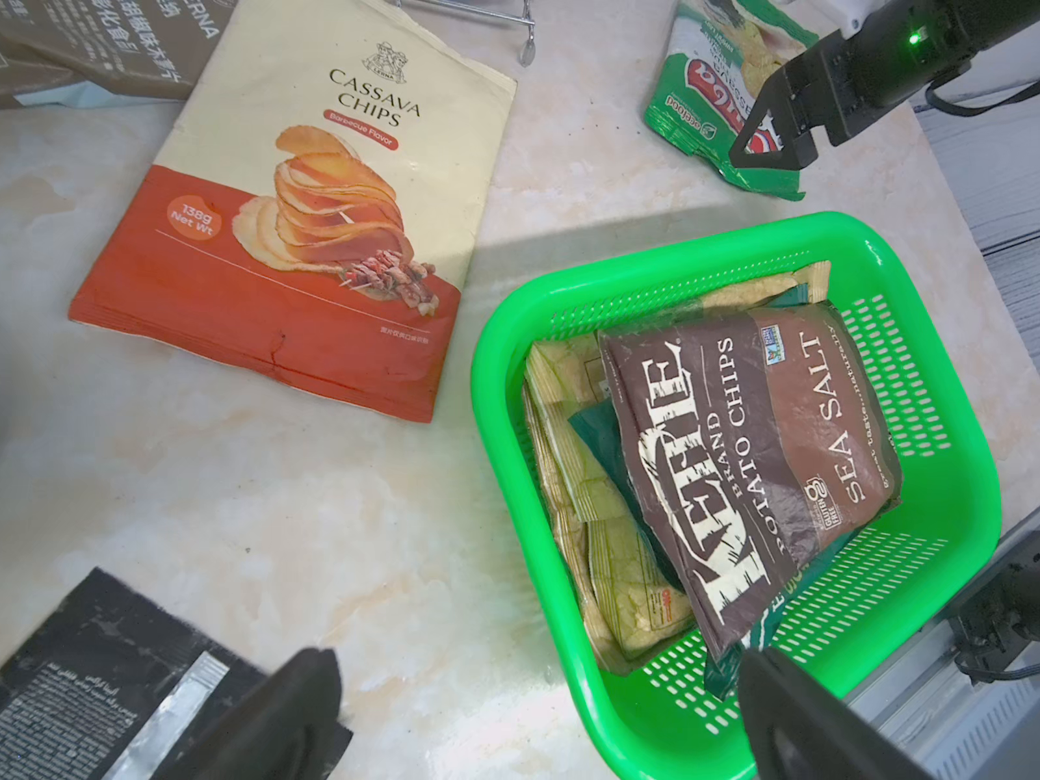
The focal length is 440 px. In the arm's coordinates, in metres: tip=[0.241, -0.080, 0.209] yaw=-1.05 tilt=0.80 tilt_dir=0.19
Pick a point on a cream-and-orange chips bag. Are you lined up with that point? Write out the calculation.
Cream-and-orange chips bag: pixel (287, 253)
Where the gripper would land if lowered straight down: (427, 584)
Gap right in the image: about -0.100 m
Gap up in the image: about 0.185 m
Image right, in the arm's axes = (cos(yaw), sin(yaw)) = (cos(-1.05), sin(-1.05)) = (0.498, -0.867)
Image up, in the arm's axes = (-sin(yaw), cos(yaw)) = (0.867, 0.498)
Move = gap right * image right + gap up * image up = -0.100 * (0.498, -0.867) + 0.185 * (0.867, 0.498) = (0.111, 0.179) m
Target = tip + move = (0.241, -0.080) + (0.111, 0.179) = (0.352, 0.099) m
Length of the move = sqrt(0.111^2 + 0.179^2) = 0.211 m
Lined up (within 0.02 m)? 0.211 >= 0.02, so no
